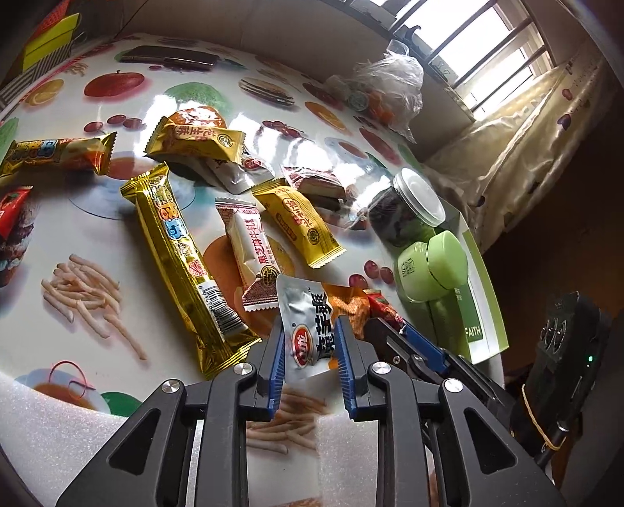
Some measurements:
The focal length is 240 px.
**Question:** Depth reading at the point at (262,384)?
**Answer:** 7.3 centimetres

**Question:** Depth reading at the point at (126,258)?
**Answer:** 11.1 centimetres

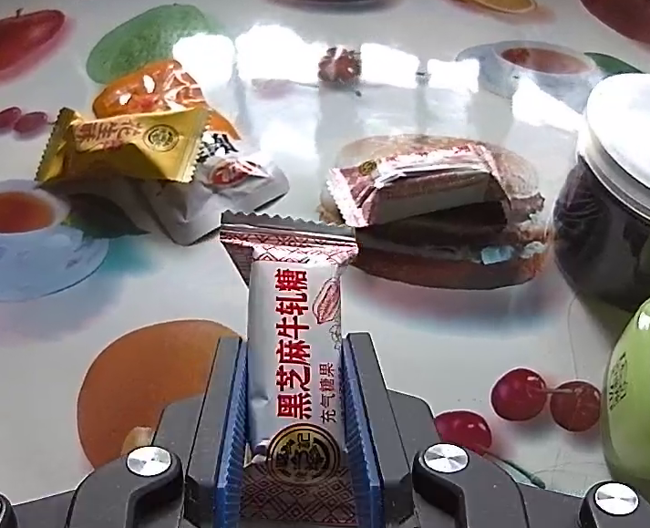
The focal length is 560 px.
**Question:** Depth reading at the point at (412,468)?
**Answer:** 8.3 centimetres

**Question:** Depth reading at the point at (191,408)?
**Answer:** 9.7 centimetres

